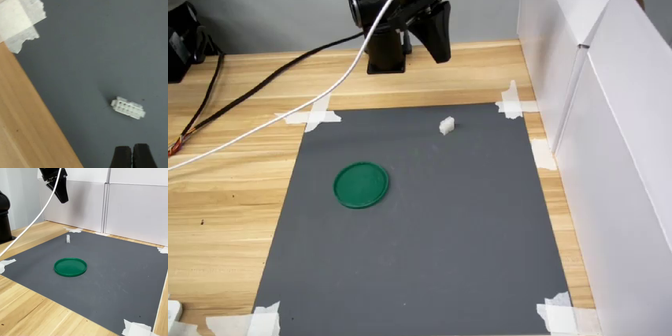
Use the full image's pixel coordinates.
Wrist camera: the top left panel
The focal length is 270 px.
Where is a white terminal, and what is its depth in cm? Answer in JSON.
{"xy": [128, 108], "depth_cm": 24.0}
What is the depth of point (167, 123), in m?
0.262
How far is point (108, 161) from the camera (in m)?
0.264
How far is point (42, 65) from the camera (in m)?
0.255
